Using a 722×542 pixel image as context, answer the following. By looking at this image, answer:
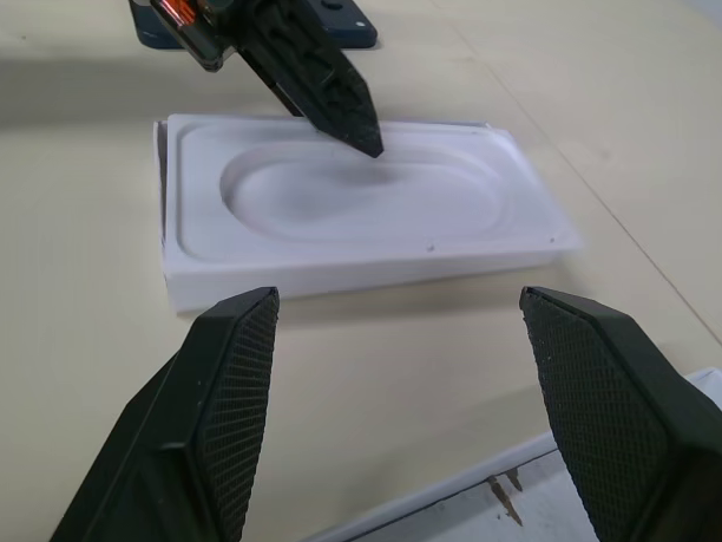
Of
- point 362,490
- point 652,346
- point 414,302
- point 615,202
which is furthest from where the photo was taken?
point 615,202

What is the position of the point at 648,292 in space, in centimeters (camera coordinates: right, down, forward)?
(13.4, 1.0, 21.6)

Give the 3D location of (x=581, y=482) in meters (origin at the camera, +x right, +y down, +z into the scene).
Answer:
(0.036, 0.035, 0.076)

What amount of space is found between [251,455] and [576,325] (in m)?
0.058

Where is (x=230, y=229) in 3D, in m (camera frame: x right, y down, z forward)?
(-0.045, -0.014, 0.162)

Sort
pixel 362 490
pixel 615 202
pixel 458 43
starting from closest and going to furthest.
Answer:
pixel 362 490 < pixel 615 202 < pixel 458 43

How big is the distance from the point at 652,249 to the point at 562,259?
0.057 metres

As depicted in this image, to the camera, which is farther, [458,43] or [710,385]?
[458,43]

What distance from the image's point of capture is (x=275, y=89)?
21.4cm

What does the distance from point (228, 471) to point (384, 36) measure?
13.39 inches

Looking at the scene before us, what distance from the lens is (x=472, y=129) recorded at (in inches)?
9.46

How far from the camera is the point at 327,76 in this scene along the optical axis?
194 millimetres

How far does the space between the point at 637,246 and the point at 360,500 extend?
0.629 ft

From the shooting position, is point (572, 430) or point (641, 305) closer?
point (572, 430)

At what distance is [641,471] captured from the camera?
2.42 inches

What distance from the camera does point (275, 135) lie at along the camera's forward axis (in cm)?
19.9

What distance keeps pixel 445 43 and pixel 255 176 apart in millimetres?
228

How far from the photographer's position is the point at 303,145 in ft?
0.664

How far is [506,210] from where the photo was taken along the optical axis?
0.690ft

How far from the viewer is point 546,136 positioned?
0.945 feet

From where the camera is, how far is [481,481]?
144 mm

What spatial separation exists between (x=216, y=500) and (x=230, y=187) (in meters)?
0.144
